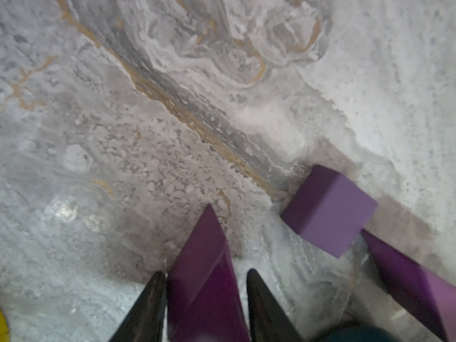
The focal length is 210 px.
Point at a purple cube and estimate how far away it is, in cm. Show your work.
Location: (328, 213)
Opposite edges: (298, 189), (359, 231)
Span in pixels = sqrt((359 - 298)^2 + (231 - 189)^2) = 74 px
Physical span ≈ 3.2 cm
Distance from the camera = focal length * physical span / span in pixels = 210 * 3.2 / 74 = 9.1 cm
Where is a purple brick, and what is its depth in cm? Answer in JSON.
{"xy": [443, 308], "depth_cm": 9.3}
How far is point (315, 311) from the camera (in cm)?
12.2
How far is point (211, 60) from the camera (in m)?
0.077
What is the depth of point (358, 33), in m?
0.084
